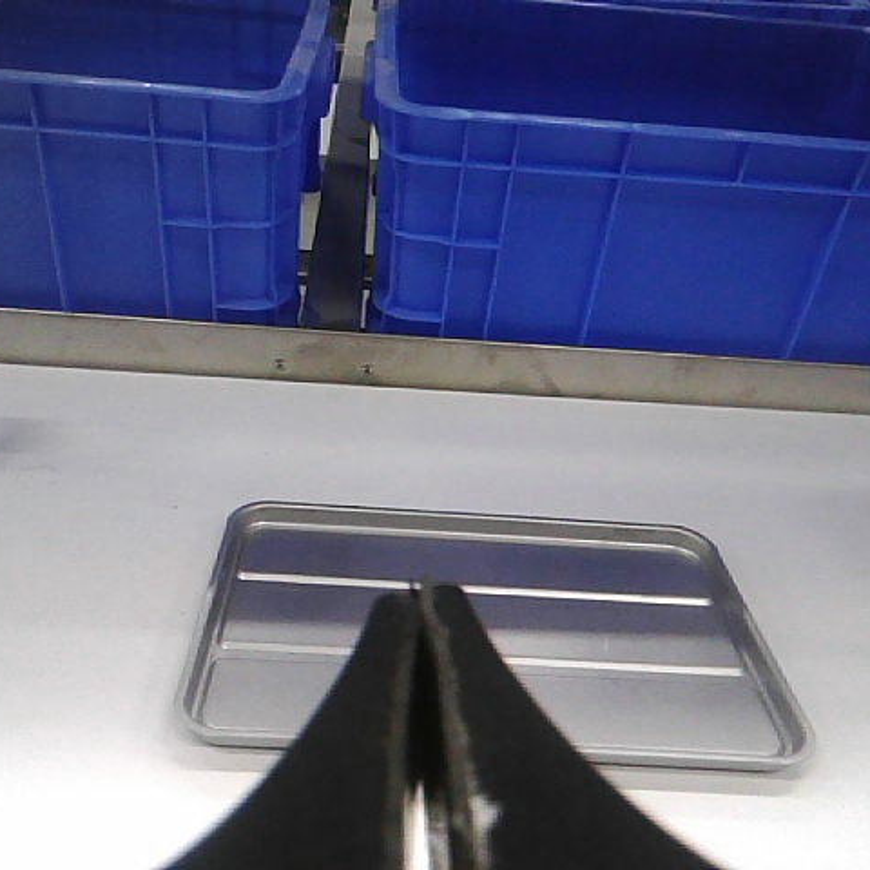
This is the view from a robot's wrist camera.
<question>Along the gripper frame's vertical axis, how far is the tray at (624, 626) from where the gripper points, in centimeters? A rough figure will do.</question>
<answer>down 15</answer>
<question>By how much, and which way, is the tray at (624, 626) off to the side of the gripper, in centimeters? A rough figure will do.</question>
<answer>right 9</answer>
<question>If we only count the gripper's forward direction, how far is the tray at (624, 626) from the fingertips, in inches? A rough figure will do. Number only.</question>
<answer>9</answer>
